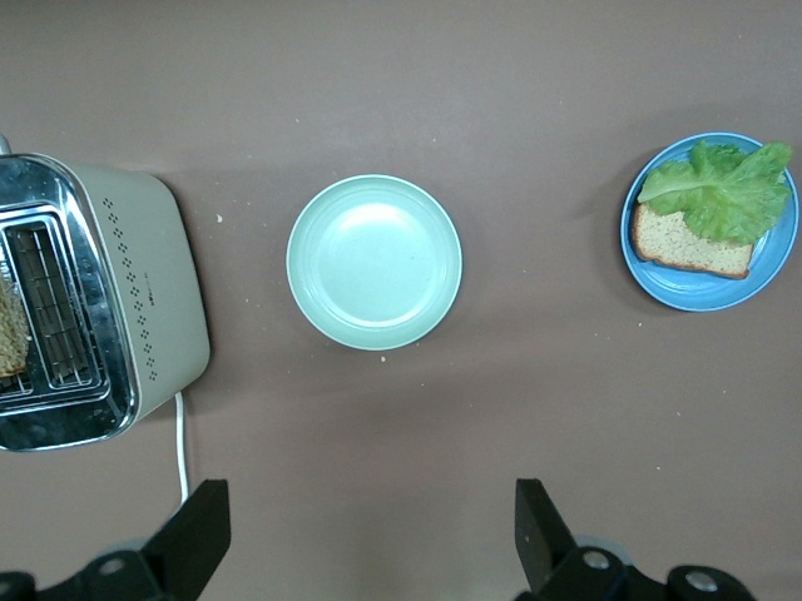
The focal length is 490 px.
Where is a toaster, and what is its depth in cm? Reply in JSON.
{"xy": [95, 259], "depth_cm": 39.3}
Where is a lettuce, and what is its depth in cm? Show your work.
Position in the image: (731, 193)
Endpoints: (714, 145), (714, 239)
Size in the image = 239 − 145 = 94 px
Actual size ≈ 10.3 cm
Distance from the camera = focal length × actual size ÷ size in the image = 490 × 10.3 ÷ 94 = 53.7 cm
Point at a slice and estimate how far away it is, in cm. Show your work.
Position in the image: (664, 241)
Endpoints: (631, 230), (751, 255)
Size in the image = √((751 − 631)² + (255 − 230)²) = 123 px
Actual size ≈ 14.1 cm
Distance from the camera = focal length × actual size ÷ size in the image = 490 × 14.1 ÷ 123 = 56.2 cm
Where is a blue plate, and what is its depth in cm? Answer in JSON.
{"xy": [686, 291], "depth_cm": 56.3}
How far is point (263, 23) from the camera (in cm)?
52.5
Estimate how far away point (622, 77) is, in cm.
53.3
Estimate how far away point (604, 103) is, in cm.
53.8
